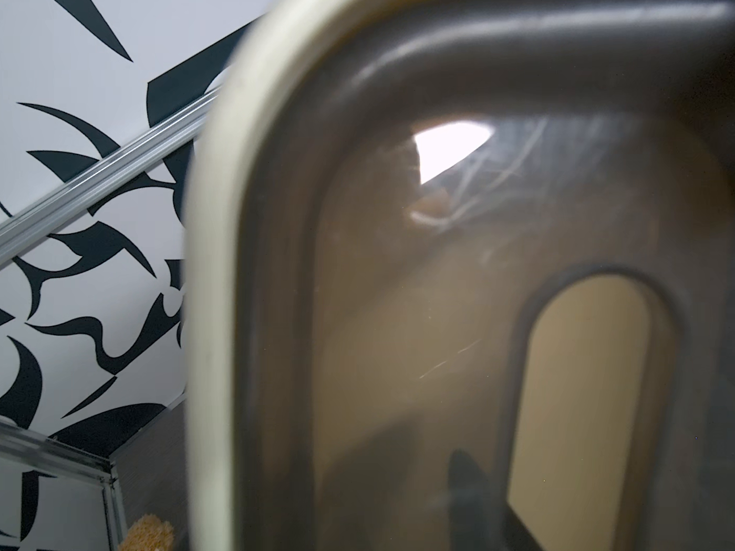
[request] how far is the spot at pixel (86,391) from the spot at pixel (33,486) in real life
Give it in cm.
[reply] approximately 15.8 centimeters
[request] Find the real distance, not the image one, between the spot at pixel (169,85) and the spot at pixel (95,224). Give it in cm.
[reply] approximately 21.3 centimeters
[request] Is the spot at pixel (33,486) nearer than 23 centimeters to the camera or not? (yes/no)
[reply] no
